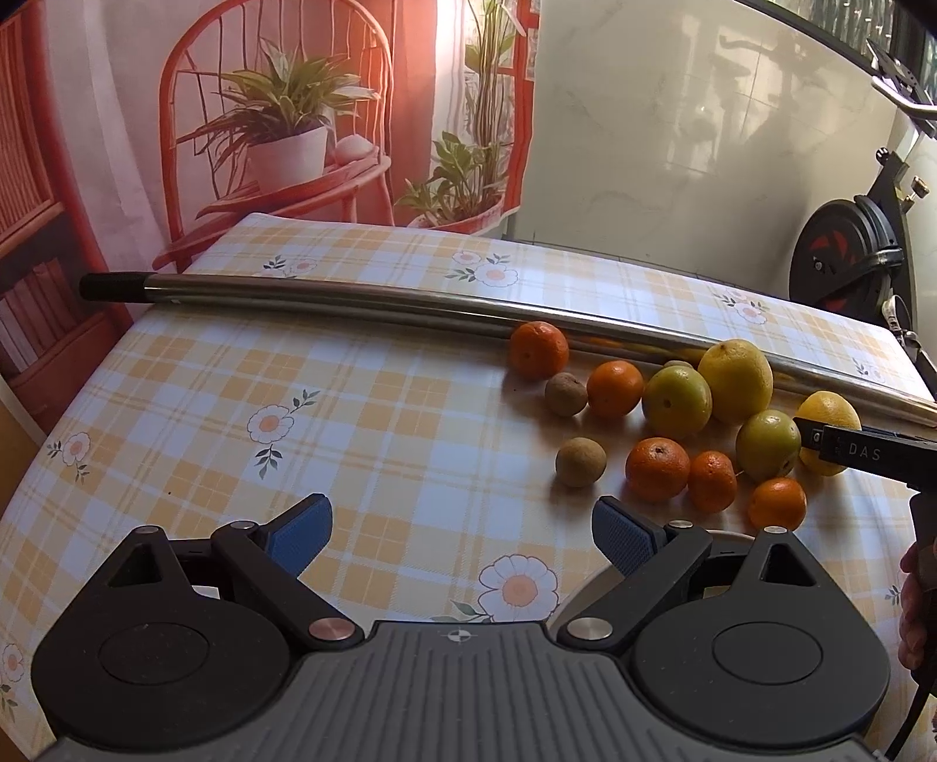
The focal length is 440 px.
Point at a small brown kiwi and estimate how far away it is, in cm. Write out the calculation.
Pixel: (564, 393)
Endpoints: (548, 381), (581, 410)
Apparent size = √((581 - 548)² + (410 - 381)²) = 44 px
Real size ≈ 2.6 cm
Depth = focal length × real size / apparent size = 440 × 2.6 / 44 = 26.0 cm
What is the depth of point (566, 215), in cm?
125.4
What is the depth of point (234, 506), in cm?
21.6
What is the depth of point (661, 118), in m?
0.98
